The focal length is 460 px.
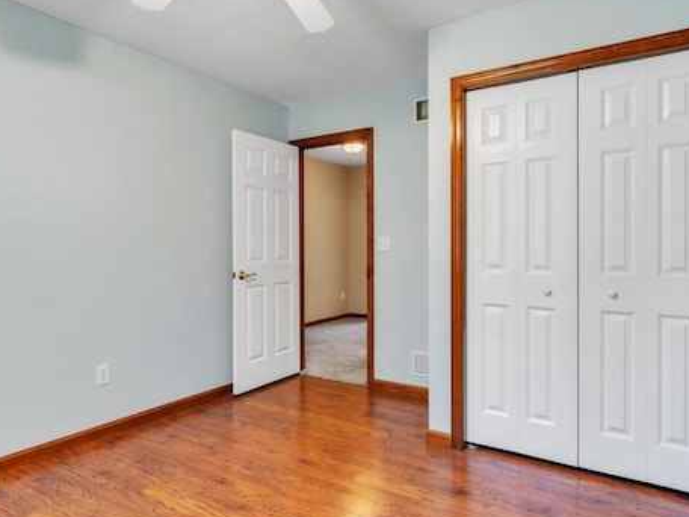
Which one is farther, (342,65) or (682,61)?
(342,65)

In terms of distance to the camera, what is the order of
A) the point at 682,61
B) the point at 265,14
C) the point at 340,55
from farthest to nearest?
1. the point at 340,55
2. the point at 265,14
3. the point at 682,61

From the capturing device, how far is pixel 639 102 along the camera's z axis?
2.01 metres

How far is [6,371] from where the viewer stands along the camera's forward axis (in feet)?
7.89

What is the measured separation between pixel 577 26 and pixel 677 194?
923mm

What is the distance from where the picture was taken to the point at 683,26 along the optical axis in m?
1.89

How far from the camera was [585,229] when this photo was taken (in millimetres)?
2160

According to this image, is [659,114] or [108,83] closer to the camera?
[659,114]

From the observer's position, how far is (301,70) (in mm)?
3262

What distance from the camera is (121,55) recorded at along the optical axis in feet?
9.52

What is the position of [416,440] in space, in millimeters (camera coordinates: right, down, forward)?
(415, 1041, 2626)

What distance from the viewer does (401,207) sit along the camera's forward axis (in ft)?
11.7

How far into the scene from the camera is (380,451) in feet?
8.21

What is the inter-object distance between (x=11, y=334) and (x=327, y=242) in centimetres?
504

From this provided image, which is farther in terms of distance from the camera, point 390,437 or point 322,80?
point 322,80

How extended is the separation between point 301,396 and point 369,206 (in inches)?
61.3

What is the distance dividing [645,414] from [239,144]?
3.05 metres

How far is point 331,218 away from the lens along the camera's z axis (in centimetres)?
732

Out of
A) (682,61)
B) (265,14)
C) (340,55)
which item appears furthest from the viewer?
(340,55)

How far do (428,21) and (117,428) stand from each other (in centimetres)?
298

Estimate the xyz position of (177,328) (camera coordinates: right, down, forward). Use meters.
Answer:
(-1.14, 0.48, 3.26)

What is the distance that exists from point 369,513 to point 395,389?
169 cm

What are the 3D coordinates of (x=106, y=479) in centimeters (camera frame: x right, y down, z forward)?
(-112, 105, 227)
